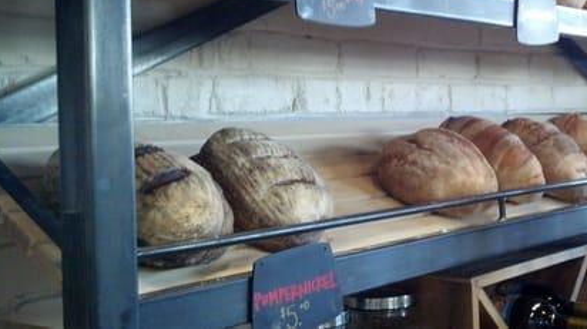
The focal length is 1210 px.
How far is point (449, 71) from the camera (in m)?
3.346
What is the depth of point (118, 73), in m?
1.727
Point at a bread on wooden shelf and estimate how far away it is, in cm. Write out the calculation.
Location: (265, 184)
Edges: (211, 137), (321, 234)
Apparent size = sqrt((321 - 211)^2 + (234 - 137)^2) = 147 px
True size ≈ 25.6 cm
Distance = focal length * true size / apparent size = 1210 * 25.6 / 147 = 210.7 cm
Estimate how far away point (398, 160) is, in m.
2.532
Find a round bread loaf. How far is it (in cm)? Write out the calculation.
Location: (436, 170)
Edges: (379, 158), (497, 184)
Apparent size = sqrt((497 - 379)^2 + (184 - 158)^2) = 121 px
True size ≈ 25.0 cm
Distance = focal length * true size / apparent size = 1210 * 25.0 / 121 = 250.0 cm
